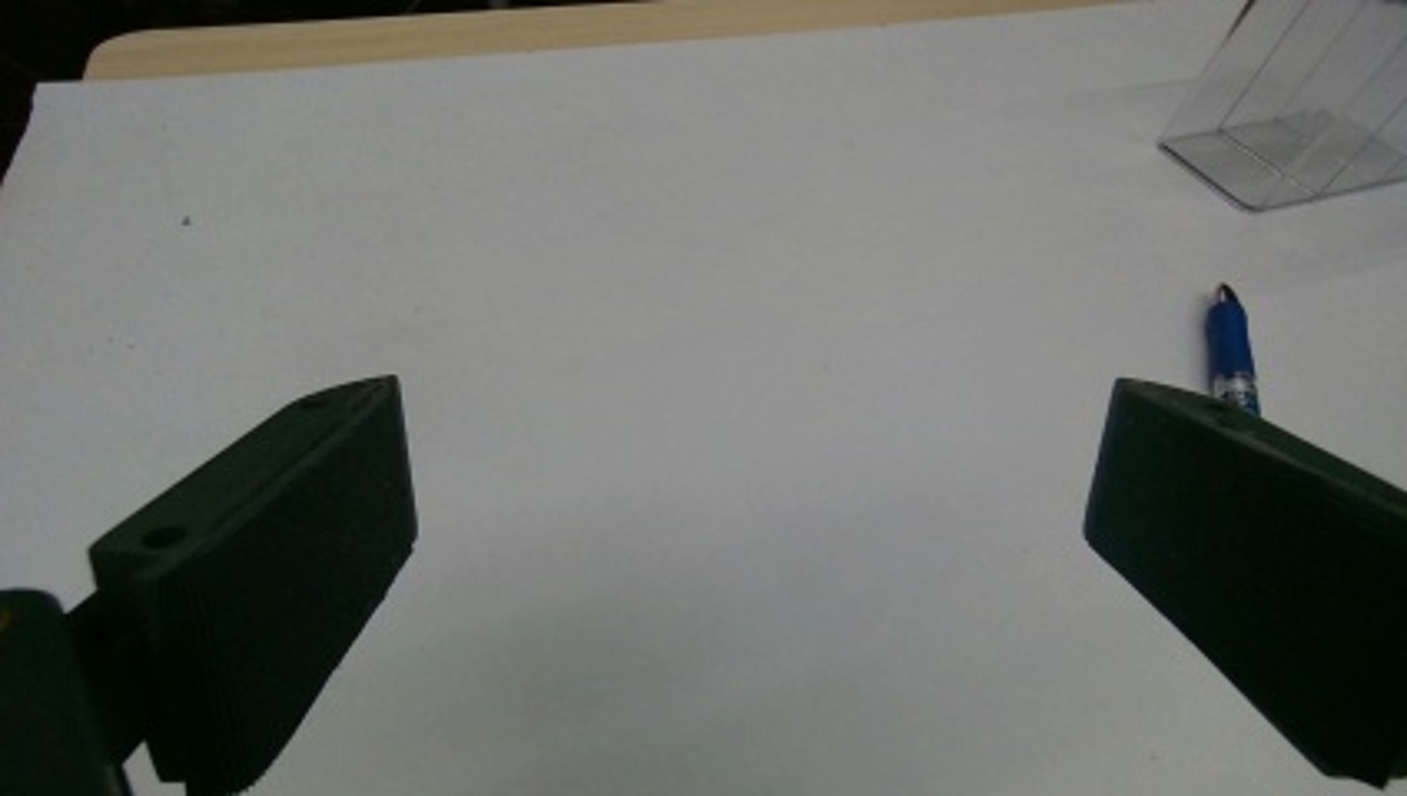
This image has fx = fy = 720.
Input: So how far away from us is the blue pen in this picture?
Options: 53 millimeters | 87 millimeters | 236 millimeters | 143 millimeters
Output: 236 millimeters
